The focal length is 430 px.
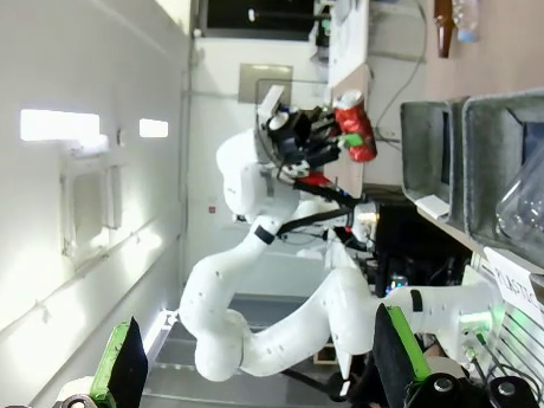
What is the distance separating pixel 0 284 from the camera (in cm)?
189.5

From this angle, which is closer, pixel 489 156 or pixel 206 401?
pixel 489 156

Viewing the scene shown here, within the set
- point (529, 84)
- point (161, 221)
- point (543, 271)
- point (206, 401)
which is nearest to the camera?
point (543, 271)

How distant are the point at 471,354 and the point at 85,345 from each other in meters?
2.790

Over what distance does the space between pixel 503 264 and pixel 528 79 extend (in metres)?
0.303

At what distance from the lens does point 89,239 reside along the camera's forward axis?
2.979m

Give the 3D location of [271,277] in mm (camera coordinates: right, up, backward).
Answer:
(-3, -906, -5297)

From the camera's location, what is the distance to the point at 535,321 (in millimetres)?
738

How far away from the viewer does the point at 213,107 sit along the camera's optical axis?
5427mm

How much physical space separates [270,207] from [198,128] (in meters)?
4.754

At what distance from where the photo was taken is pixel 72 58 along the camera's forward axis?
256.2cm

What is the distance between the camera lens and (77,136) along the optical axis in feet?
8.943

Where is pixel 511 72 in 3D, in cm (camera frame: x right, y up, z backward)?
(41.6, 22.9, -64.6)

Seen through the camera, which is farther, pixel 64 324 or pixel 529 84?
pixel 64 324

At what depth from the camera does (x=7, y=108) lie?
6.268 feet

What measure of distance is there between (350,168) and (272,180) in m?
1.329

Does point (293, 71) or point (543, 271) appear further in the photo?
point (293, 71)

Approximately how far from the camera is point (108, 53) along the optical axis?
3.102m

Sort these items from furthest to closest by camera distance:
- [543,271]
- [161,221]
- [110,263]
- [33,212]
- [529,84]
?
[161,221]
[110,263]
[33,212]
[529,84]
[543,271]

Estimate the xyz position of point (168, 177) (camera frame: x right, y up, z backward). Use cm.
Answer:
(-118.1, 30.3, -484.4)

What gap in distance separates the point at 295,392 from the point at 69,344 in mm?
2325

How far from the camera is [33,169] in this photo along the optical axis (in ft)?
7.278

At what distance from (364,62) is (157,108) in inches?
117.77
